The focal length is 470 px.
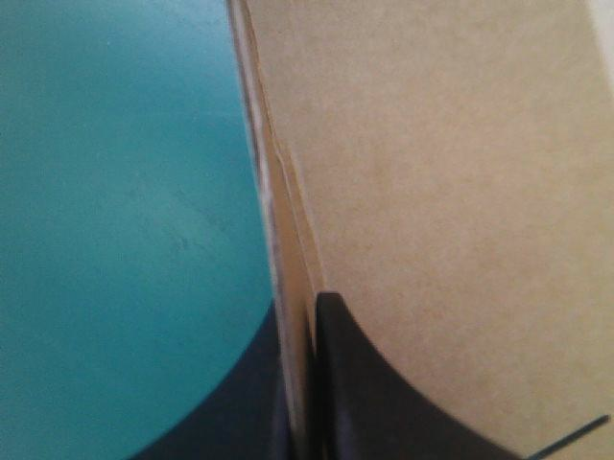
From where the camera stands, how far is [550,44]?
250 mm

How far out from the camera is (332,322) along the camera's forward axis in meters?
0.100

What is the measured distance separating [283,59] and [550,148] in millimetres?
160

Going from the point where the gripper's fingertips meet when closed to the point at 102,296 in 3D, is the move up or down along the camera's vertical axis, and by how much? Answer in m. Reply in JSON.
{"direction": "down", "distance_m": 0.038}

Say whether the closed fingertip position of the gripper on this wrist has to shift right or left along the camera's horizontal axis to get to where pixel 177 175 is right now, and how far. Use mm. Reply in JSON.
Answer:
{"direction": "left", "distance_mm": 90}

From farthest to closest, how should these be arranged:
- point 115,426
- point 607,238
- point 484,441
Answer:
point 115,426 → point 607,238 → point 484,441

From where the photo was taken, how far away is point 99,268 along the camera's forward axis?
14.46 inches

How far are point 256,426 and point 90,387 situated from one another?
1.238 feet

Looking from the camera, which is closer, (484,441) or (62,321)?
(484,441)

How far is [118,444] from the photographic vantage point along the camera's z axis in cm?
38.3

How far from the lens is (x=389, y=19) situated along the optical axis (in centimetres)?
27.3

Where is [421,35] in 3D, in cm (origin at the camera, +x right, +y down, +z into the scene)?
(6.7, -9.6, 26.9)

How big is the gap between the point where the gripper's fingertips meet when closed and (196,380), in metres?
0.262

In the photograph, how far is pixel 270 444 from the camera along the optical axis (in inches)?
2.42

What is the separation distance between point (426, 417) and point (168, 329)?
0.315 m

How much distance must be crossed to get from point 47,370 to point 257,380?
0.395 metres

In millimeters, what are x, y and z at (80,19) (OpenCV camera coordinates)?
(-161, -135, 346)

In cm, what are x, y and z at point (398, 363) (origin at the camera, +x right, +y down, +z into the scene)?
(5.8, 9.6, 29.0)

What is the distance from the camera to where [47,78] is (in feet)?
1.188

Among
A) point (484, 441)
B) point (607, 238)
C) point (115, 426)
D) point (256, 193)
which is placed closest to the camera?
point (484, 441)

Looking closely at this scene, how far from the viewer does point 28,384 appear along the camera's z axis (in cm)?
40.9

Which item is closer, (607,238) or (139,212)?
(607,238)

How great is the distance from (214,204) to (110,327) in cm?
13.6

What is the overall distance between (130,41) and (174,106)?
56 mm

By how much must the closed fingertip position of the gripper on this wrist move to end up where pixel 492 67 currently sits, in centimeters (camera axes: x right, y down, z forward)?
(10.1, -10.7, 13.9)

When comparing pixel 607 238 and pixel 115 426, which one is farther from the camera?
pixel 115 426

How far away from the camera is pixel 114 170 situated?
352 mm
